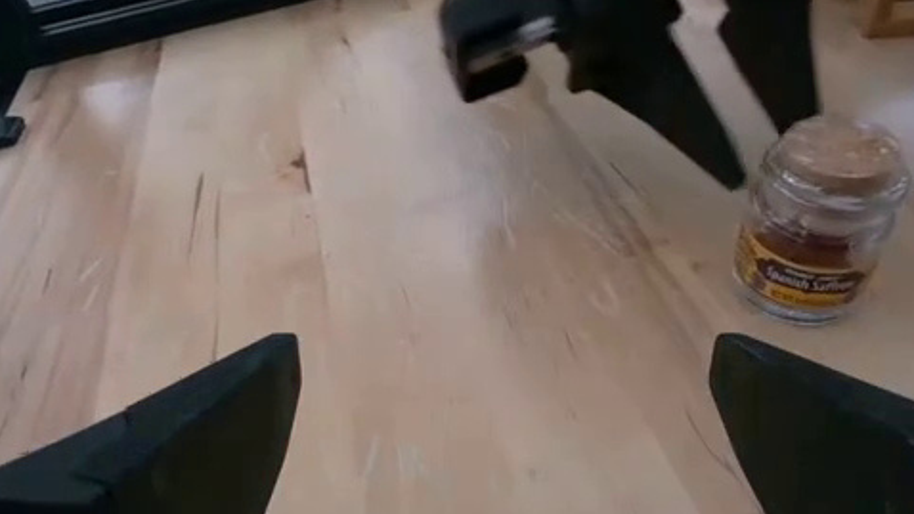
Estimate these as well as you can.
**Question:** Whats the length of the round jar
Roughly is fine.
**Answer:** About 6cm.

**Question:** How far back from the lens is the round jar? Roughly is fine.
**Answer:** Close to 17cm.

